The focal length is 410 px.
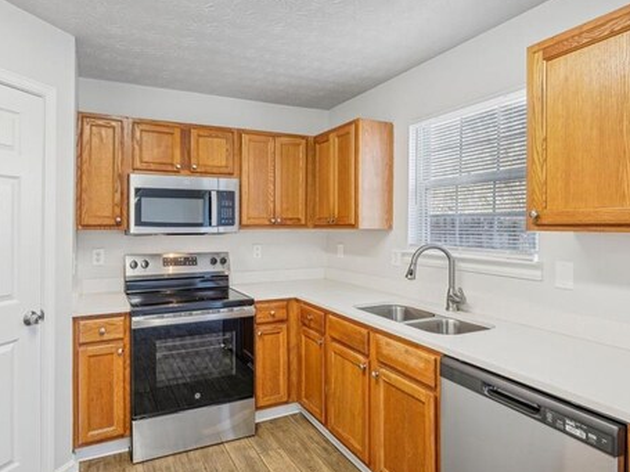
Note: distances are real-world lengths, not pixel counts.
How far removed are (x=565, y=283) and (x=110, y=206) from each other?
2687 mm

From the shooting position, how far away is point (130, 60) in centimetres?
264

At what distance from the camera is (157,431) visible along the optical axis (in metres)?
2.49

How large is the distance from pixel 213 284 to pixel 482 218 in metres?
2.04

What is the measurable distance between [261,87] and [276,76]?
0.93 feet

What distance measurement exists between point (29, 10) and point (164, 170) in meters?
1.22

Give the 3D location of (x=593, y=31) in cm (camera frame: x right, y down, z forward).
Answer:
(100, -74, 156)

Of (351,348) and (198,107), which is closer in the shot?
(351,348)

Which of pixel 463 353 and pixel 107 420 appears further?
pixel 107 420

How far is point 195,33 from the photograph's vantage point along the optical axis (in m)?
2.30

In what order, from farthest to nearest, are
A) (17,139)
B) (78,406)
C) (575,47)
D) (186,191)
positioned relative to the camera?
1. (186,191)
2. (78,406)
3. (17,139)
4. (575,47)

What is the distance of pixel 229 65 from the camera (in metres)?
2.78

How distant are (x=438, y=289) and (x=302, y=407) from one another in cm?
133

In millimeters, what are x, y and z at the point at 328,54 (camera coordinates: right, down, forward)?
(81, -1161, 2627)

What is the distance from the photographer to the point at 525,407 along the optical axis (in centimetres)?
150

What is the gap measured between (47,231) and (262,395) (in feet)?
5.76

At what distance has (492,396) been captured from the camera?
1.62 meters

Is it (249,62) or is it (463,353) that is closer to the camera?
(463,353)

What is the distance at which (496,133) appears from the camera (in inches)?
92.6

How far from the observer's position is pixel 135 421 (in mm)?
2427

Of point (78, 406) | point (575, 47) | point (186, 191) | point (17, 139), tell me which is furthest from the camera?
point (186, 191)

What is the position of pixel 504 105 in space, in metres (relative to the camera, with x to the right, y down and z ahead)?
(1.02, -0.71, 2.30)

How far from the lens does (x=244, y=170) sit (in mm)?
3232
